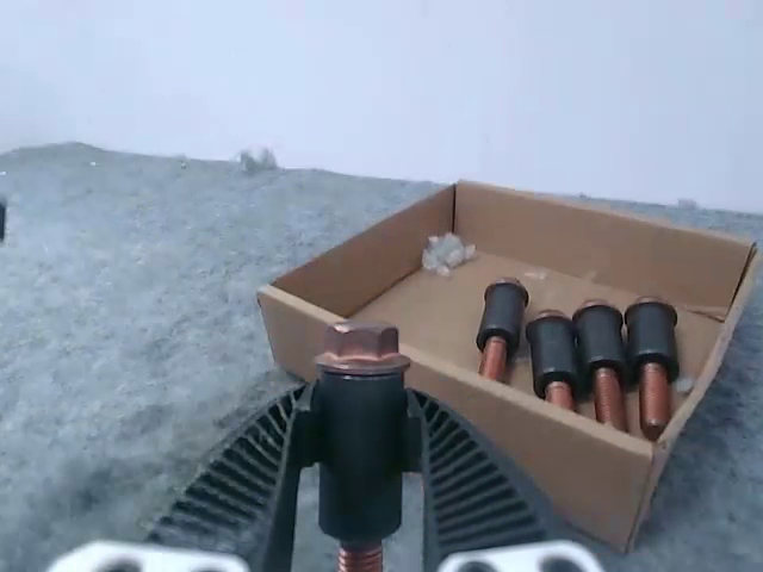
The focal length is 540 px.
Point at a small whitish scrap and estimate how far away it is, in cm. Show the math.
Position in the image: (447, 250)
Endpoints: (439, 274), (455, 235)
Size in pixels = sqrt((455 - 439)**2 + (274 - 235)**2) = 42 px
Actual size ~ 2.4 cm
Distance = focal length * actual size / size in pixels = 540 * 2.4 / 42 = 30.9 cm
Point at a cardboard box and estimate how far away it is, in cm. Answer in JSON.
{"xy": [359, 268], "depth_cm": 25.7}
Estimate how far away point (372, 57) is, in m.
0.398
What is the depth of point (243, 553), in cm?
7.7
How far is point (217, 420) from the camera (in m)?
0.206
